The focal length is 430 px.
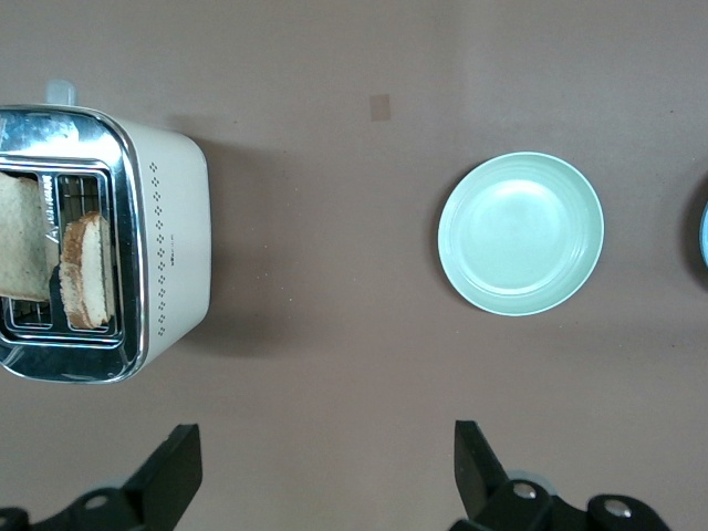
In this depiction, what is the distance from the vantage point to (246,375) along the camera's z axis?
587mm

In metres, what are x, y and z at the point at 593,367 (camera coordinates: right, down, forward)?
(0.316, 0.131, 0.570)

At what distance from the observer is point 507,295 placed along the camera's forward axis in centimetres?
54.3

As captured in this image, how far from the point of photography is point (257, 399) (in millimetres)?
594

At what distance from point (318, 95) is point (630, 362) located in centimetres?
53.1

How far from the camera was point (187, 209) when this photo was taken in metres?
0.463

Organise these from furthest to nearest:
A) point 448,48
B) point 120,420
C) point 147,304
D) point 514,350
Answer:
1. point 120,420
2. point 514,350
3. point 448,48
4. point 147,304

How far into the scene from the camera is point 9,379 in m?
0.598

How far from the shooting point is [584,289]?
0.549m

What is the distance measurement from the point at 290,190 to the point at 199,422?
0.350 metres

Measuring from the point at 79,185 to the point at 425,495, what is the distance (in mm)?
580

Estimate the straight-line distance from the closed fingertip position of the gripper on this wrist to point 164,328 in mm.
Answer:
321

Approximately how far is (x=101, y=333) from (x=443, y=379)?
1.342 ft

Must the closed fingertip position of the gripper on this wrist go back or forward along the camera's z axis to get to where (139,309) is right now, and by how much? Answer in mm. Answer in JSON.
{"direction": "forward", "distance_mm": 221}

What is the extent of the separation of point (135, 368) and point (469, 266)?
38.9 cm

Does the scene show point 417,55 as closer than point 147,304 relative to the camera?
No

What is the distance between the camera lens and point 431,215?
538mm

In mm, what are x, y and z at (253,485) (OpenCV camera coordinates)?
(-151, 313, 621)

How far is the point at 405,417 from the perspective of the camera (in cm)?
59.2

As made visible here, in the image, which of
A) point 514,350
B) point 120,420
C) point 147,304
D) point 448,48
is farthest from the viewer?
point 120,420

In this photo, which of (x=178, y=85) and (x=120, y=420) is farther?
(x=120, y=420)

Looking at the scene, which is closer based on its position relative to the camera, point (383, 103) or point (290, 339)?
point (383, 103)

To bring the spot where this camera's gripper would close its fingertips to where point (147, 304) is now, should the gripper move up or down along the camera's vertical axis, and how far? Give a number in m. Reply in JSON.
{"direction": "up", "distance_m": 0.031}

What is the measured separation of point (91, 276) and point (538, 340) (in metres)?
0.514

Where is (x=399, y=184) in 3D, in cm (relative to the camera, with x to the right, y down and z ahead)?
(5.3, -10.7, 53.2)

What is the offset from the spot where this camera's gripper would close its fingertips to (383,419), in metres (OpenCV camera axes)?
(0.046, 0.145, 0.430)

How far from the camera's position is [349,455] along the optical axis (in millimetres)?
607
